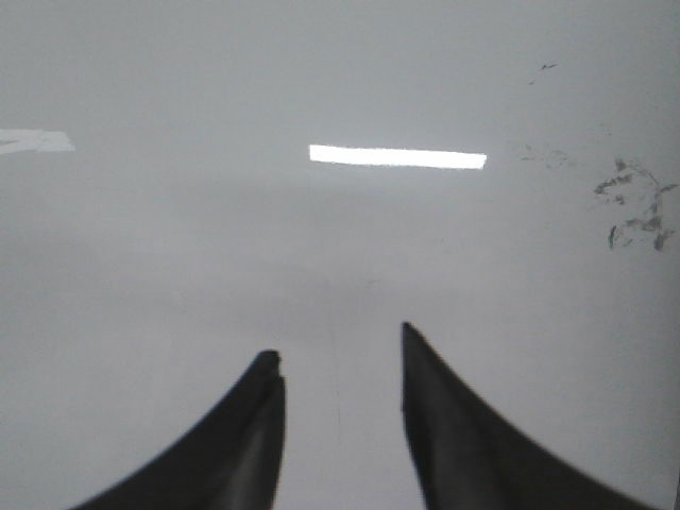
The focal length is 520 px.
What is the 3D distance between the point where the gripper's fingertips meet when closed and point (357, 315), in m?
0.243

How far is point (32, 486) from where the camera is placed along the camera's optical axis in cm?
38.6

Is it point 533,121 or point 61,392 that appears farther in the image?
point 61,392

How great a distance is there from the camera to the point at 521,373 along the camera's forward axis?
1.160 ft

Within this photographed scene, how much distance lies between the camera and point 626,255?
1.134 feet

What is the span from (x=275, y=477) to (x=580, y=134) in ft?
1.010

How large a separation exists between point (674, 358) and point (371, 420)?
0.669 feet

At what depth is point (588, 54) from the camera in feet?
1.120

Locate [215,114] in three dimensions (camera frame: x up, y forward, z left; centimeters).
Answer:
(8.6, 35.2, 8.2)

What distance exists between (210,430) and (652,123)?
1.178 ft

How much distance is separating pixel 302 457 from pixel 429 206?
0.647 ft

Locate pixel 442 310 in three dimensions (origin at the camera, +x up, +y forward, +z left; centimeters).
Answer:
(-4.6, 35.5, -7.2)

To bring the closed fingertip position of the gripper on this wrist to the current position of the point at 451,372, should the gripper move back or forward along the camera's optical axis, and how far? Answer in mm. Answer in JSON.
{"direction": "back", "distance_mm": 19}

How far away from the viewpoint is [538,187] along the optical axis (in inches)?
13.62

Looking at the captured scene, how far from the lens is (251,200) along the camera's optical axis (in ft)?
1.162

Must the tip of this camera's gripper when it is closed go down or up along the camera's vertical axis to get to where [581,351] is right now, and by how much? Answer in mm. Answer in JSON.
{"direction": "down", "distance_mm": 40}

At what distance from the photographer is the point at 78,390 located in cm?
37.3

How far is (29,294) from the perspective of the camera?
0.366 meters

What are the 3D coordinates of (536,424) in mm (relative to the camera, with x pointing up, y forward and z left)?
(-122, 355, -134)

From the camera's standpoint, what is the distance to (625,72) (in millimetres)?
341

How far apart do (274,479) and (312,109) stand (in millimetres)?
271

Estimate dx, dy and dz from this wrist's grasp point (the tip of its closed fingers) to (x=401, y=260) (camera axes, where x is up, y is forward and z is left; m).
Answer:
(0.020, 0.237, -0.041)

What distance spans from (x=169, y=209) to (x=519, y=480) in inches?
12.83
